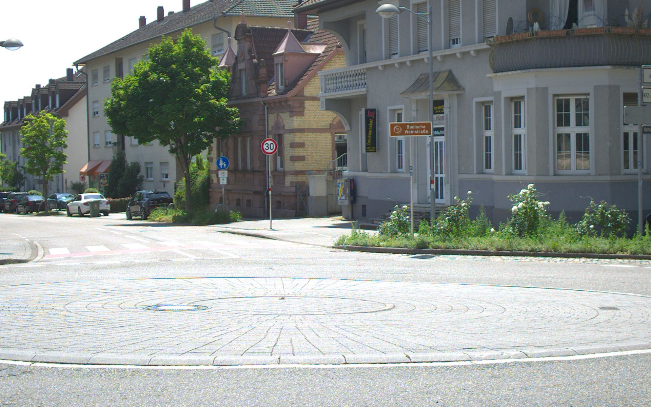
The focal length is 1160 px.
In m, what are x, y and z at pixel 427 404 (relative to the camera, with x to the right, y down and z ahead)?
(0.66, 1.30, 7.39)

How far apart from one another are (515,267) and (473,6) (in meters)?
16.5

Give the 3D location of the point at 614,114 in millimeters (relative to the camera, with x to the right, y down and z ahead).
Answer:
(7850, -2264, 31305)

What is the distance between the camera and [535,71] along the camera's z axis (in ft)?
105

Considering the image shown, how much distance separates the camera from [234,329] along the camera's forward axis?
11.1 metres

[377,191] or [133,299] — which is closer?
[133,299]

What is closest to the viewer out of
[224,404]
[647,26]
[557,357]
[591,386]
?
[224,404]

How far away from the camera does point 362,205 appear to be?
151ft

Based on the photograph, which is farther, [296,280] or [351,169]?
[351,169]

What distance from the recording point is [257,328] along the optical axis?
1117 centimetres

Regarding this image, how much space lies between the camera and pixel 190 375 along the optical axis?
827 cm

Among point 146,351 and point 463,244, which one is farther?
point 463,244

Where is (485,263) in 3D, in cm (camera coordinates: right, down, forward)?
(314, 123, 2252)

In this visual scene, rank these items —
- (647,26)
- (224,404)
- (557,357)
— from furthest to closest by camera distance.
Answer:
(647,26) > (557,357) > (224,404)

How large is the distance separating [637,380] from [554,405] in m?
1.21

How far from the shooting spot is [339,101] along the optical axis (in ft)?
150

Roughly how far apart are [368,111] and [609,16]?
1435 cm

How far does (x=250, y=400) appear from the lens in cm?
746

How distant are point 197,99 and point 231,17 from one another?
67.9ft

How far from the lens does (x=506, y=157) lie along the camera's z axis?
33.6 m

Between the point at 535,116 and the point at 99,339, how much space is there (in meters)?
23.9

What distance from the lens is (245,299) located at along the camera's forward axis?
14.5 metres

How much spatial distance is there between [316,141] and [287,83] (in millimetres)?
3536
